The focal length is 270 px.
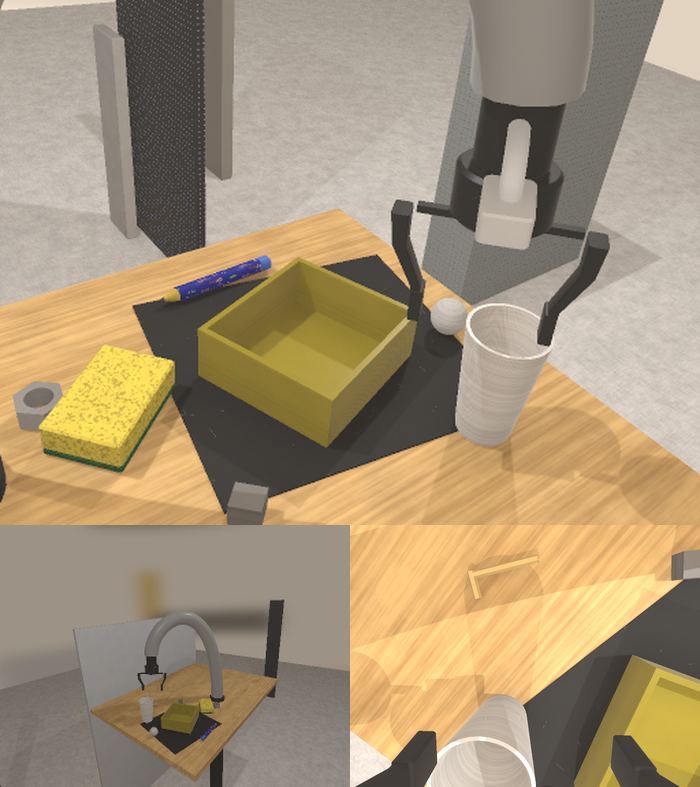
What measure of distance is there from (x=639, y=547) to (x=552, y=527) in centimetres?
8.5

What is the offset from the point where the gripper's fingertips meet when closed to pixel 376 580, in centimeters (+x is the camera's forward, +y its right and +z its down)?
(13.5, -15.1, -12.7)

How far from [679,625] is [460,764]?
0.801ft

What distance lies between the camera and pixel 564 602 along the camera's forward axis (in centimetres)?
27.1

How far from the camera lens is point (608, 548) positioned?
0.259 metres

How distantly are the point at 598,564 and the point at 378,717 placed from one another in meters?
0.288

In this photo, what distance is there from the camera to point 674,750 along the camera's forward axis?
290 millimetres

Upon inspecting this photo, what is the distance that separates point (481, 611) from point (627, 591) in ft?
0.482

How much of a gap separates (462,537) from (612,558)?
0.481 ft

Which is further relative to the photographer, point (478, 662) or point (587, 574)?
point (478, 662)

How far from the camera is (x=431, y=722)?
0.995ft

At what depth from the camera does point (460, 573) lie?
0.270m

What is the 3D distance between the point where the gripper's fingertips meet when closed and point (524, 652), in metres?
0.152

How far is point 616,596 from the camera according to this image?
0.267m

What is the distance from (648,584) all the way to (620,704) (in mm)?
120

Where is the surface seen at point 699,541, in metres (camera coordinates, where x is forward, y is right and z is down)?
(0.254, 0.164, -0.108)

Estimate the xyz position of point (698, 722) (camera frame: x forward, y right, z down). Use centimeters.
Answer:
(28.3, 18.2, 7.0)

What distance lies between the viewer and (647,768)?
0.365ft

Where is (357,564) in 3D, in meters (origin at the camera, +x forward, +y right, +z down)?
(0.274, -0.170, -0.093)

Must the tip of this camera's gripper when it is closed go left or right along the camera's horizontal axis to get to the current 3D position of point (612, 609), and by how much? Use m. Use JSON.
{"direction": "right", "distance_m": 0.088}

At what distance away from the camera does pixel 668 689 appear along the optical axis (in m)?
0.278

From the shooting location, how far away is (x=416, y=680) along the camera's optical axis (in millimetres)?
295

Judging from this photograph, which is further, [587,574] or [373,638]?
[373,638]
